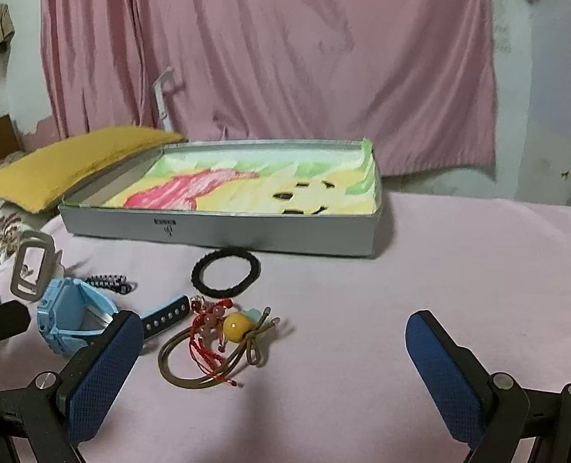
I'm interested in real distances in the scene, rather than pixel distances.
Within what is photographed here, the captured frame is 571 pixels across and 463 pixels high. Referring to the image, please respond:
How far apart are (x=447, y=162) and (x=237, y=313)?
135.1 cm

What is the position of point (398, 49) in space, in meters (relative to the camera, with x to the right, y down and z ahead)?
(0.467, -0.731, 1.048)

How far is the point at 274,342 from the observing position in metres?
0.184

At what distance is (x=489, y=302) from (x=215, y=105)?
4.734 feet

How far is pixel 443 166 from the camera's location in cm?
126.5

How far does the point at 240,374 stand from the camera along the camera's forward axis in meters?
0.165

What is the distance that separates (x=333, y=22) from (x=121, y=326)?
133.7 cm

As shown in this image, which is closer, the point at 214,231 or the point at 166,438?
the point at 166,438

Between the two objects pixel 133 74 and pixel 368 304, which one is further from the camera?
pixel 133 74

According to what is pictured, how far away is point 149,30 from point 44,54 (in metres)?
0.856

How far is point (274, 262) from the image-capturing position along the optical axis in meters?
0.253

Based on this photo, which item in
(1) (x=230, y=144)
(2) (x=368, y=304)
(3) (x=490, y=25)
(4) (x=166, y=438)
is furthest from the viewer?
(3) (x=490, y=25)

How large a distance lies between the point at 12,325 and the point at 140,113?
1541 mm

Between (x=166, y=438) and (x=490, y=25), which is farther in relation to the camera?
(x=490, y=25)

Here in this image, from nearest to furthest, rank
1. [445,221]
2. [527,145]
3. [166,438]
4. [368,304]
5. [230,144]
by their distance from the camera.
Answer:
[166,438], [368,304], [445,221], [230,144], [527,145]

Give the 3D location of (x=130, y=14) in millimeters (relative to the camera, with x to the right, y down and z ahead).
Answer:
(-749, -1064, 1117)

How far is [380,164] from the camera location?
133.5 cm

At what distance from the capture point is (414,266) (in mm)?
234

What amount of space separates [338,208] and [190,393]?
0.226 m

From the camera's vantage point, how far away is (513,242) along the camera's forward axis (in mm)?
244

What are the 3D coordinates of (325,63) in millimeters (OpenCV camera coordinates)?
(175, -703, 1171)

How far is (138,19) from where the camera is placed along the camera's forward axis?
3.763 feet

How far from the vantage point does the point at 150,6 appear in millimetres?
1146
